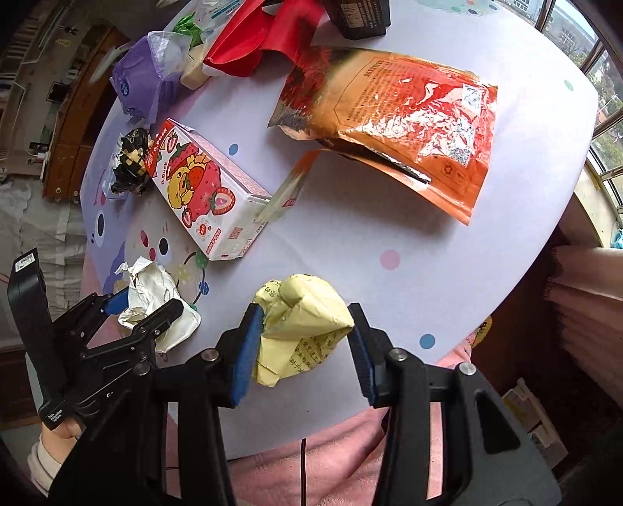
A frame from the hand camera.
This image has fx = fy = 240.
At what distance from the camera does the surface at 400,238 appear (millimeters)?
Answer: It's 129 millimeters away.
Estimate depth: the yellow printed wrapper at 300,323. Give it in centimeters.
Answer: Somewhere near 9 centimeters.
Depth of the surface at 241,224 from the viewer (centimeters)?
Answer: The camera is 14 centimeters from the surface at 241,224.
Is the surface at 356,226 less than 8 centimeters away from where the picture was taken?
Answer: No
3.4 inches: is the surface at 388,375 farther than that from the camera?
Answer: No
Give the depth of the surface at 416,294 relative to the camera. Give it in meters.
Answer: Roughly 0.13 meters.
